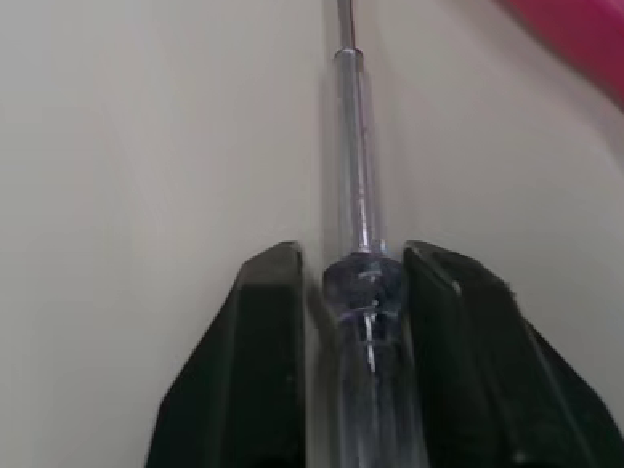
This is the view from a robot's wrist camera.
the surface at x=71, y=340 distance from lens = 96 mm
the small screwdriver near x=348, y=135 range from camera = 102 mm
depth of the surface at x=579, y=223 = 108 mm
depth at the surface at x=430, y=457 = 78 mm
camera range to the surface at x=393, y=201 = 107 mm
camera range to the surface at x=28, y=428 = 90 mm
